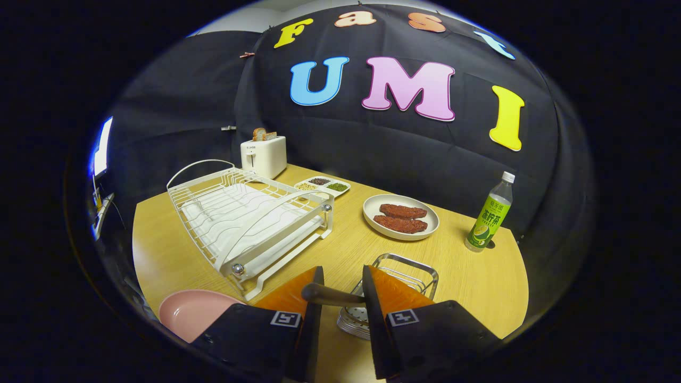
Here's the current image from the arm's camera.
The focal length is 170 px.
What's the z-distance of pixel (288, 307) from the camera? roughly 2.9 inches
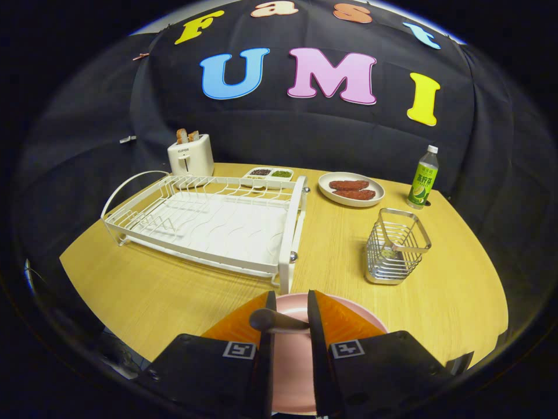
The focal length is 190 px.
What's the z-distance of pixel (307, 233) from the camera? roughly 14.8 inches
